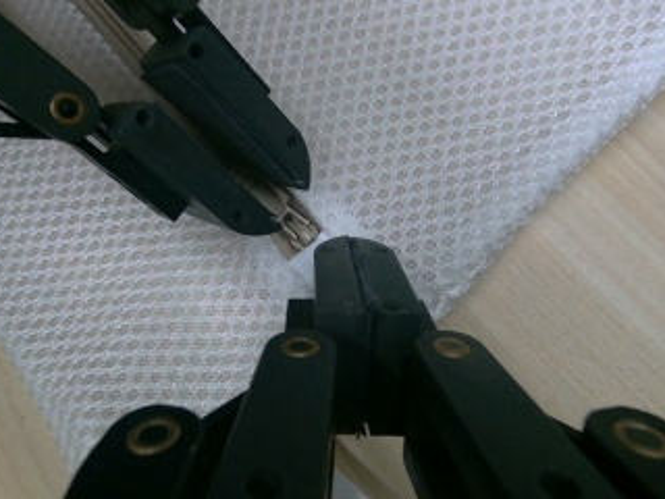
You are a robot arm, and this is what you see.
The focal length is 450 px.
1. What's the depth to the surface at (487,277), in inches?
The surface at (487,277) sits about 4.4 inches away.
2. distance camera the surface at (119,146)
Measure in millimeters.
83 millimeters, roughly.
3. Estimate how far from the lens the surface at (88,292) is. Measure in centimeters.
Around 10.3 centimeters.
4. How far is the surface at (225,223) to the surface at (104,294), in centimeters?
I'd say 3.5 centimeters.
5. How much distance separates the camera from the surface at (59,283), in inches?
Roughly 4.1 inches.
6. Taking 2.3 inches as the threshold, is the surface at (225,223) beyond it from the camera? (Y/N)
Y
